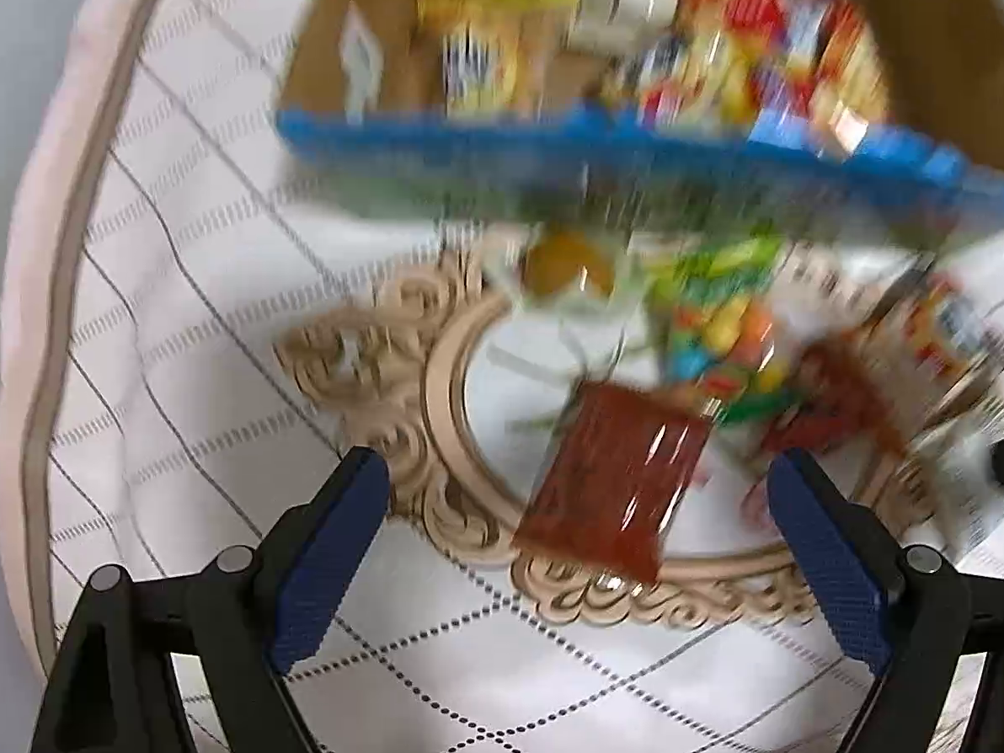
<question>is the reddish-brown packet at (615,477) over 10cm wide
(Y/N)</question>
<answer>N.</answer>
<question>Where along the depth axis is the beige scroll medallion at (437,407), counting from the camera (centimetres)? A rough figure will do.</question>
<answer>23</answer>
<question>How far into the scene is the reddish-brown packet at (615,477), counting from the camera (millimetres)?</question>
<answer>221</answer>
